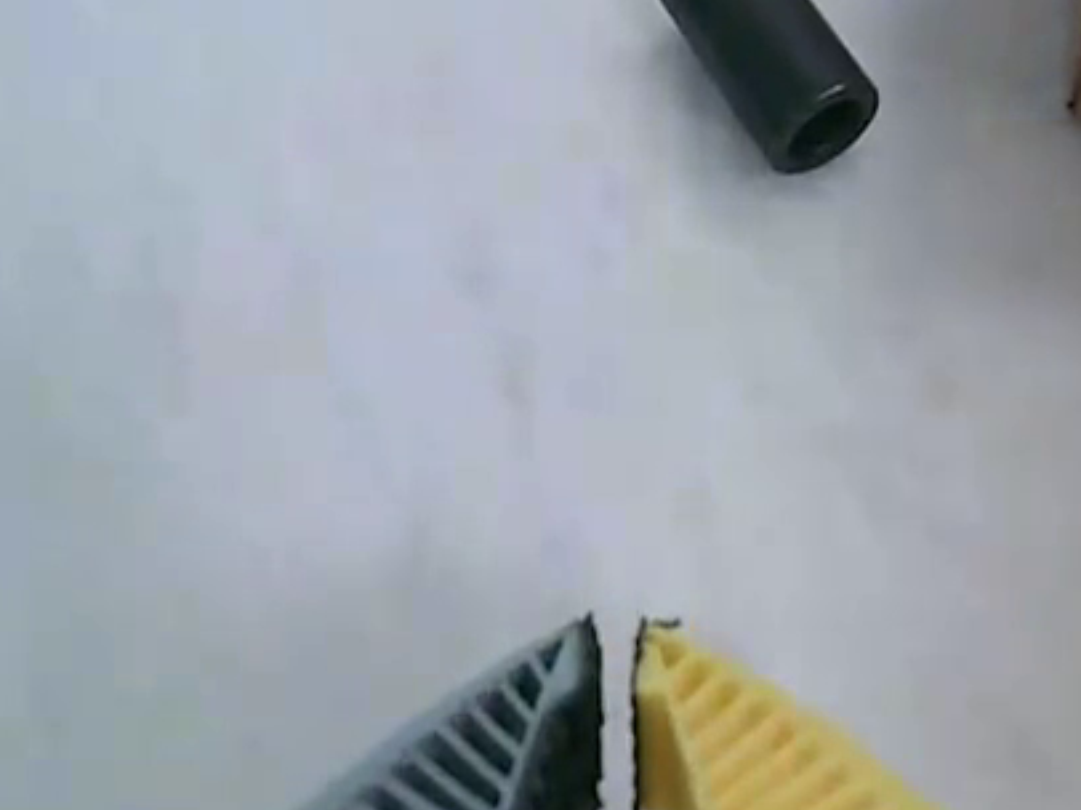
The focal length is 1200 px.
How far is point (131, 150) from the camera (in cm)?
20.1
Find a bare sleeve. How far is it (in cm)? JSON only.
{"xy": [768, 43], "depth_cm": 17.2}
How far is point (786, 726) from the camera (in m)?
0.111
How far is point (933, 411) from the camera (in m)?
0.170
